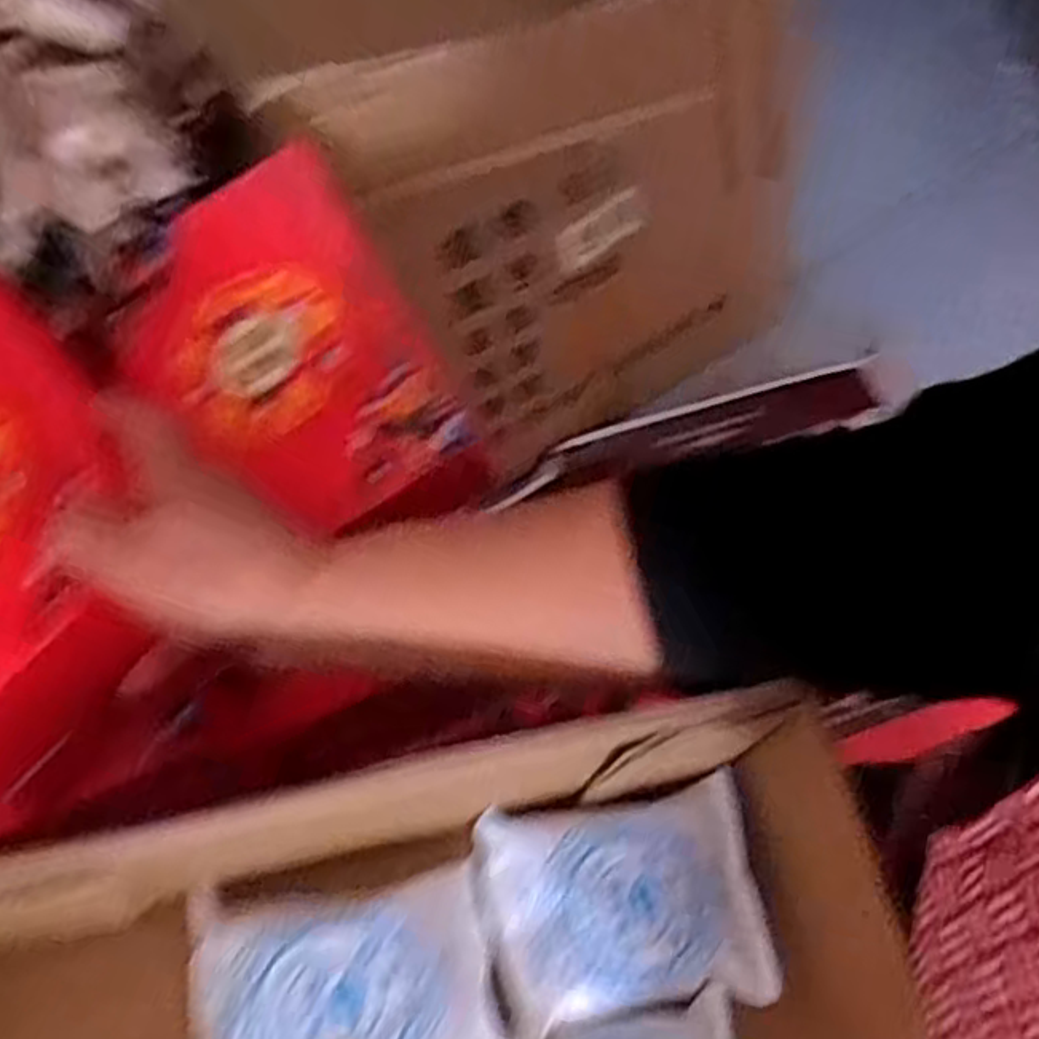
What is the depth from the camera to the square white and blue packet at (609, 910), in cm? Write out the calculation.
Edges: (488, 935), (757, 887)
Real size across the line of sight ≈ 9.8 cm
Size in the image = √((757 − 488)² + (935 − 887)²) = 273 px
Focal length ≈ 1030 px
Depth = focal length × real size ÷ size in the image = 1030 × 9.8 ÷ 273 = 37.0 cm
